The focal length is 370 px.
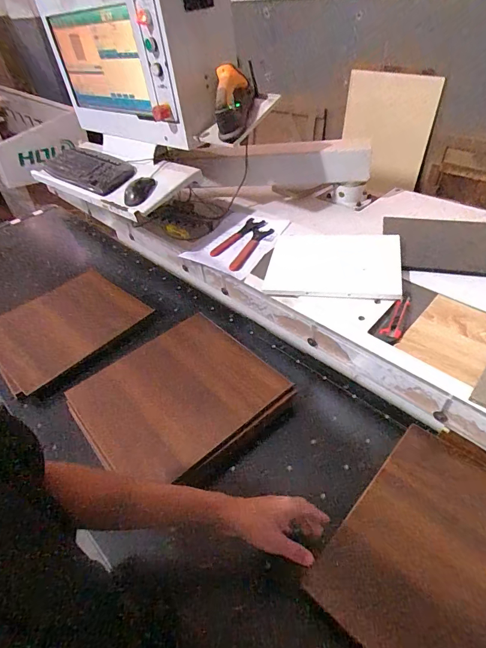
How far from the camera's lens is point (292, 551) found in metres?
0.536

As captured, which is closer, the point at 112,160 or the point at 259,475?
the point at 259,475

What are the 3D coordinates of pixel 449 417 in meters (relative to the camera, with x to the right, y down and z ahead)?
(0.383, 0.173, 0.693)

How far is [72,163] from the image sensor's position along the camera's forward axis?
114.5cm

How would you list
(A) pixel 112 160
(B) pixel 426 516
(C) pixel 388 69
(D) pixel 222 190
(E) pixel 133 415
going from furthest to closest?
(C) pixel 388 69
(D) pixel 222 190
(A) pixel 112 160
(E) pixel 133 415
(B) pixel 426 516

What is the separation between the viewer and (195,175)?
3.322 ft

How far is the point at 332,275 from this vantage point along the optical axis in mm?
918

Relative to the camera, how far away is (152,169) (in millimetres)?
1058

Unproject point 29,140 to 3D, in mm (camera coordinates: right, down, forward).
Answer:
(-1164, -998, 2040)

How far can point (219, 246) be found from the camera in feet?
3.574

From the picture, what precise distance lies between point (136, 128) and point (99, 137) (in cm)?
22.7

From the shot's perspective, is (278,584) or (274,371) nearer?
(278,584)

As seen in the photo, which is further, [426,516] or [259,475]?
[259,475]

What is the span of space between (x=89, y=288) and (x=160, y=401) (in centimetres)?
53.1

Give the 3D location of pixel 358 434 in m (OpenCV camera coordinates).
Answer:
(0.239, 0.228, 0.773)

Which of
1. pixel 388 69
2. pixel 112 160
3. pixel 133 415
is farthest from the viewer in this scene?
pixel 388 69

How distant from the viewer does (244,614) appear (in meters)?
0.550

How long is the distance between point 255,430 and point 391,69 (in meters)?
2.111

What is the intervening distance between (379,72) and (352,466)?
2.186 m

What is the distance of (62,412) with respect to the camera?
0.836m

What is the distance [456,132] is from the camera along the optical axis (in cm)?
183.3

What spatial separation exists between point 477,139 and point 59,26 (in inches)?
69.84

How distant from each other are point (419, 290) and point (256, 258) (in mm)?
418
